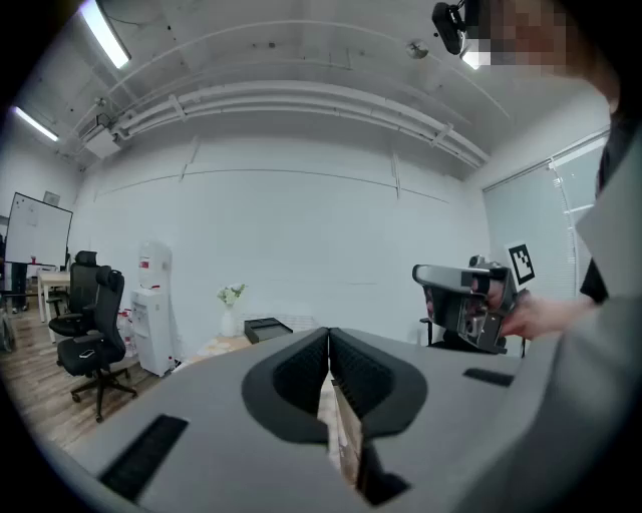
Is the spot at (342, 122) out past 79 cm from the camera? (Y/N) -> Y
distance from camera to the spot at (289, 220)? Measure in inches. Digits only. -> 53.8
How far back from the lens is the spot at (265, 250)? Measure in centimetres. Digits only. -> 131.9
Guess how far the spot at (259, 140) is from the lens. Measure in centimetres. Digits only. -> 142.6
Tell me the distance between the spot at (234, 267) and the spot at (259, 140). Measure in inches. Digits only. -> 56.9
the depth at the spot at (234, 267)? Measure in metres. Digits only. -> 1.273
